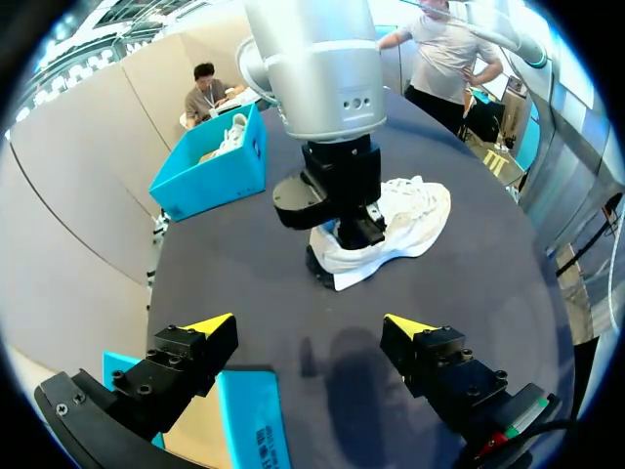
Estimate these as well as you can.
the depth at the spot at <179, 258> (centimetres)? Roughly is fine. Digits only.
45
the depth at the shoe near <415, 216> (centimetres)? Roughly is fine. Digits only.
27
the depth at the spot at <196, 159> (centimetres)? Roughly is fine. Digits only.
69
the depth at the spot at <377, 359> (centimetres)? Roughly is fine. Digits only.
25
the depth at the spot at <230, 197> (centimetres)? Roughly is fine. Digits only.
50
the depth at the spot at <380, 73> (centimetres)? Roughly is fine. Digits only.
12
